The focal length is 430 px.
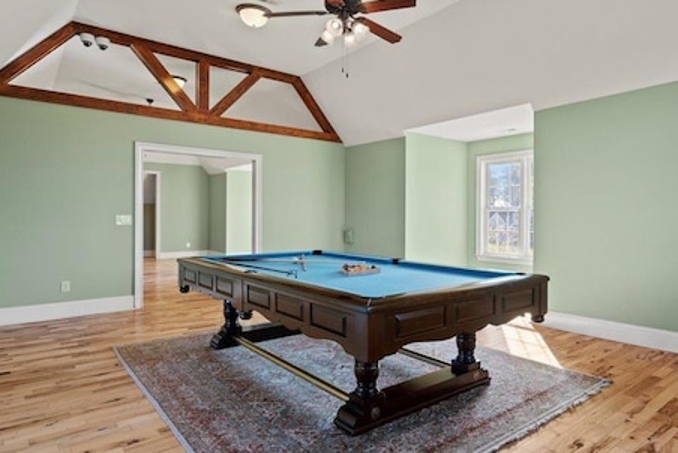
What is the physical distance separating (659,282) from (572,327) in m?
0.96

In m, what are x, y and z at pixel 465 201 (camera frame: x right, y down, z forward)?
(2.16, -0.42, 7.03)

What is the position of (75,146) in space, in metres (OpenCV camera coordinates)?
(-2.95, -0.92, 5.29)

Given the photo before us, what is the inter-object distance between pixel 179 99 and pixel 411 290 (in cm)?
456

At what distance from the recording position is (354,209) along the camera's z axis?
7.28 metres

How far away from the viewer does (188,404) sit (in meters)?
2.79

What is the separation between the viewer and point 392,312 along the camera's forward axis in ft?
6.47

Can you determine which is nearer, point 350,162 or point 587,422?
point 587,422

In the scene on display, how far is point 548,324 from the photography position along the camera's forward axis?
444 cm

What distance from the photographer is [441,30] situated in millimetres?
4303

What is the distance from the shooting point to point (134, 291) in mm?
5620

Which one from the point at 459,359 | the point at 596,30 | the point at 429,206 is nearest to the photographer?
the point at 459,359

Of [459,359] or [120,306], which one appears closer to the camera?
[459,359]

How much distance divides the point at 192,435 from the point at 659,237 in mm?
3994

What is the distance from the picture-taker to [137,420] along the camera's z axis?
8.63 feet

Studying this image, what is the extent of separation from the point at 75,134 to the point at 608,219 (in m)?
5.88

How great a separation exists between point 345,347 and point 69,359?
2826 millimetres

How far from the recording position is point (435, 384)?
2.65 meters

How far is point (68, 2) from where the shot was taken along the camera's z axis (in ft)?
13.2

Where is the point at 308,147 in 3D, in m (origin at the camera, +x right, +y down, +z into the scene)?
(-0.46, -1.28, 7.03)

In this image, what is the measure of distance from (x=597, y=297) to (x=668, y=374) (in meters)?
1.18

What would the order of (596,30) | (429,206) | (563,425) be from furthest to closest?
(429,206) > (596,30) > (563,425)

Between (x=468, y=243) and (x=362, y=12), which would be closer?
(x=362, y=12)
